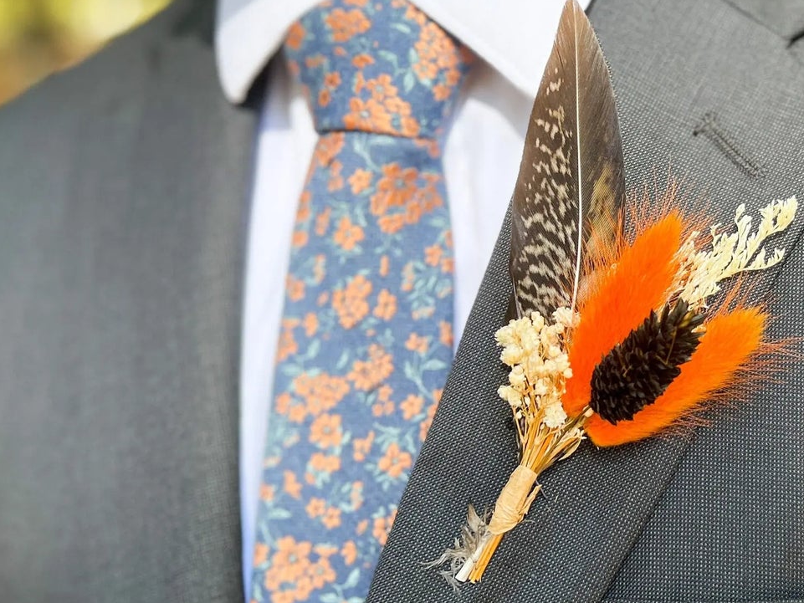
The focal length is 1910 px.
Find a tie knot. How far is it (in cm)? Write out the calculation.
Pixel: (376, 65)
Edges: (287, 33), (455, 94)
Apparent size = √((455 - 287)² + (94 - 33)²) = 179 px
Physical size ≈ 4.8 cm
Distance from the camera = focal length × physical size / apparent size = 1910 × 4.8 / 179 = 51.2 cm
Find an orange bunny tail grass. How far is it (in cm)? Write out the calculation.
Pixel: (622, 301)
Edges: (564, 411), (678, 212)
Apparent size = √((678 - 564)² + (411 - 212)²) = 229 px
Physical size ≈ 5.4 cm
Distance from the camera = focal length × physical size / apparent size = 1910 × 5.4 / 229 = 45.0 cm
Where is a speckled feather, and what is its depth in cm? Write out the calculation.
Pixel: (567, 171)
Edges: (547, 318), (576, 2)
Apparent size = √((576 - 547)² + (318 - 2)²) = 317 px
Physical size ≈ 7.5 cm
Distance from the camera = focal length × physical size / apparent size = 1910 × 7.5 / 317 = 45.2 cm
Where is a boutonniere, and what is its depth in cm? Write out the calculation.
Pixel: (611, 296)
Edges: (474, 580), (576, 3)
Apparent size = √((576 - 474)² + (580 - 3)²) = 586 px
Physical size ≈ 13.9 cm
Distance from the camera = focal length × physical size / apparent size = 1910 × 13.9 / 586 = 45.3 cm
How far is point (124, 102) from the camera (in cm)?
57.0
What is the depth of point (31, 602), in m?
0.526
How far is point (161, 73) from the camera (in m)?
0.568
